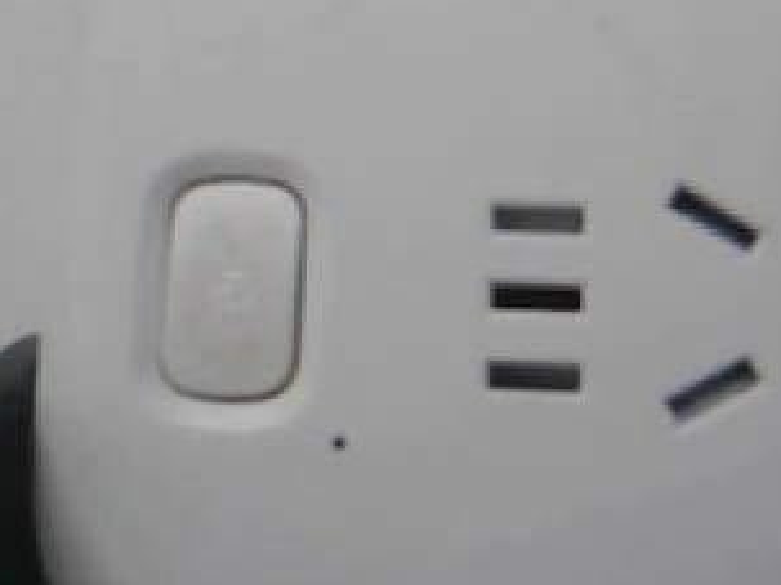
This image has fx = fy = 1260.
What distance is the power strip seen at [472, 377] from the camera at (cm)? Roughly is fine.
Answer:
Approx. 10 cm
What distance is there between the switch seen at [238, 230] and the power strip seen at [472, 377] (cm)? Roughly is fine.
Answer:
Approx. 2 cm
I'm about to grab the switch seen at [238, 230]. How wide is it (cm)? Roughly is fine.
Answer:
Approx. 1 cm
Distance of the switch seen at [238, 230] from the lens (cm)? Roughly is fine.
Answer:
Approx. 10 cm
